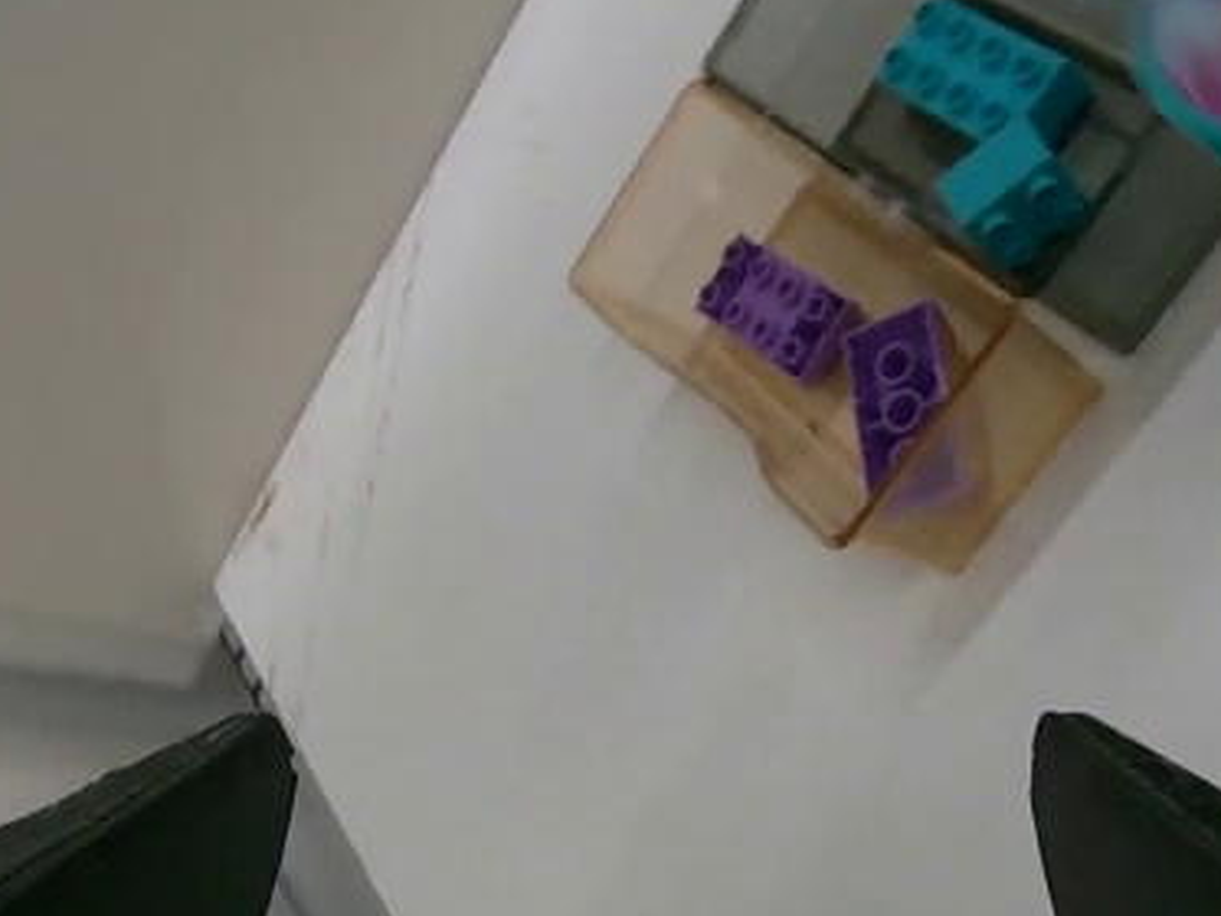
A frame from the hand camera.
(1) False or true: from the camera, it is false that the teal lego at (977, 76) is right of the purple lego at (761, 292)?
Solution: false
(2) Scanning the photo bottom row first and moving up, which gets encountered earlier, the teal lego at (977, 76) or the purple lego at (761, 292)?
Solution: the purple lego
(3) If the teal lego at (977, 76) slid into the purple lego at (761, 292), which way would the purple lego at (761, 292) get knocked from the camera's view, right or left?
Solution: left
